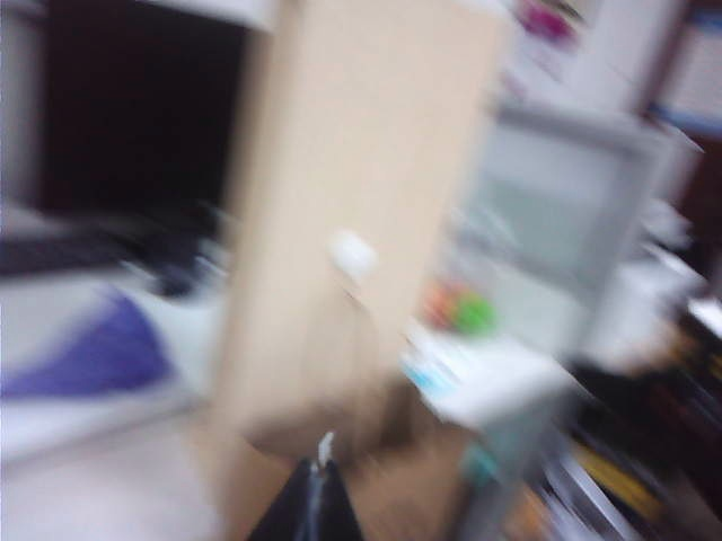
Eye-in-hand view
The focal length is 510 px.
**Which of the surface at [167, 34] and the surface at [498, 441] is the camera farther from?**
the surface at [498, 441]

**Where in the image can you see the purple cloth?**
[96, 355]

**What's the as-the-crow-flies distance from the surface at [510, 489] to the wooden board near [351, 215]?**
85.7 centimeters

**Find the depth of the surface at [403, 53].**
39.8 centimeters

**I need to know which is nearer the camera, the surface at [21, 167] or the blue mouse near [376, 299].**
not visible

